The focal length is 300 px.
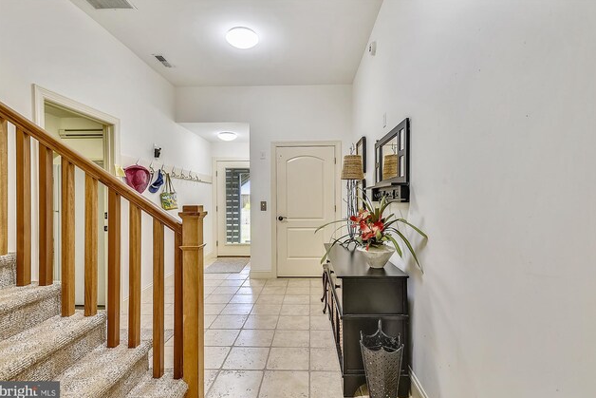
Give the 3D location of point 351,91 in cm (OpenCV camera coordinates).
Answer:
(75, -150, 415)

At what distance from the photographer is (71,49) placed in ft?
7.91

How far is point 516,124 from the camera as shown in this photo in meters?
0.89

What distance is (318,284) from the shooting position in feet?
13.1

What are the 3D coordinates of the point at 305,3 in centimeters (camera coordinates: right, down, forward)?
(6, -159, 241)

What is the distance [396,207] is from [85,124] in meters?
3.23

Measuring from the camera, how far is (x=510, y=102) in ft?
3.01

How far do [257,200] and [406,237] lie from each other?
270 cm

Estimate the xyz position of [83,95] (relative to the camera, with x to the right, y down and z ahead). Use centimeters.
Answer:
(-184, -89, 255)

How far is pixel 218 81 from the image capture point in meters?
4.03

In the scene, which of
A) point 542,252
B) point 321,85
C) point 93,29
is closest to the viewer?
point 542,252

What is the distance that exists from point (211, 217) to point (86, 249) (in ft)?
13.8

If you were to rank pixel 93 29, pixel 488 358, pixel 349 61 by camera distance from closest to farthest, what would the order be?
pixel 488 358 → pixel 93 29 → pixel 349 61

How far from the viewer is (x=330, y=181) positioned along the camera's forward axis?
4.25 m

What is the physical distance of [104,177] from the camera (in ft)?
4.99

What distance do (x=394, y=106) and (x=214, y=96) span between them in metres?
2.94

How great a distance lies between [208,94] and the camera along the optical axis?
4.26 meters

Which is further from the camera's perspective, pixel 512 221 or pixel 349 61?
pixel 349 61

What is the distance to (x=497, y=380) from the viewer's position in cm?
101

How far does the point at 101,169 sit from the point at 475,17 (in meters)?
1.81

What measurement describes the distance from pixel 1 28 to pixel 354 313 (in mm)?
2779
